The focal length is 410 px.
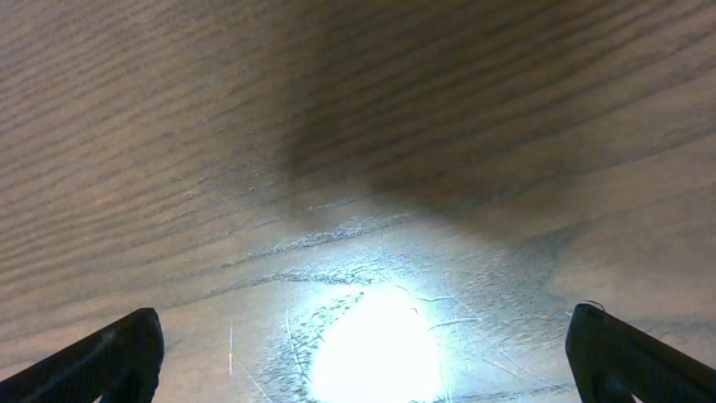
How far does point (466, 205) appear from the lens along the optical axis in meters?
0.137

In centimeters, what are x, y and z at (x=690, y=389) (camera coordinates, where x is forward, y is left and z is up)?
(6.2, -5.0, -2.8)

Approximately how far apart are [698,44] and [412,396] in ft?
0.480

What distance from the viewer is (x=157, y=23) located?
5.80 inches

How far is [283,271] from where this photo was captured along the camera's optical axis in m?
0.152

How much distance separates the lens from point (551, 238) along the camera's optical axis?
0.134 meters

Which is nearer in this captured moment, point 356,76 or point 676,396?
point 676,396

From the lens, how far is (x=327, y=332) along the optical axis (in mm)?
152

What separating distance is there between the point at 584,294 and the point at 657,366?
71mm

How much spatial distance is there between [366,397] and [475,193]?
85 millimetres

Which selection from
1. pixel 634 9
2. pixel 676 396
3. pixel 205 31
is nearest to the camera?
pixel 676 396

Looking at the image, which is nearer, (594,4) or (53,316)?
(594,4)

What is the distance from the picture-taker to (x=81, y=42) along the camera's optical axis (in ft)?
0.503

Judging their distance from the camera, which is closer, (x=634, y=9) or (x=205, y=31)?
(x=634, y=9)

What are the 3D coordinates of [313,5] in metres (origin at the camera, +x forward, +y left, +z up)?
(0.137, 0.015, 0.066)

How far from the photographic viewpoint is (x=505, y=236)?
13.7 cm

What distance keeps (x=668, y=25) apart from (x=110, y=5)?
188 millimetres

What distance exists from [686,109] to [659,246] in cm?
4.3

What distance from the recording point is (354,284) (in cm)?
14.8

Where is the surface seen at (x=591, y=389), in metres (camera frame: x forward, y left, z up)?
(0.086, -0.049, -0.039)

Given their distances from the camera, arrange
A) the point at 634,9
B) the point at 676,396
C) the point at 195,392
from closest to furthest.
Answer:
the point at 676,396 < the point at 634,9 < the point at 195,392

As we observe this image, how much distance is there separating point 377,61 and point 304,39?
26 millimetres

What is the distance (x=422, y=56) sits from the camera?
133mm
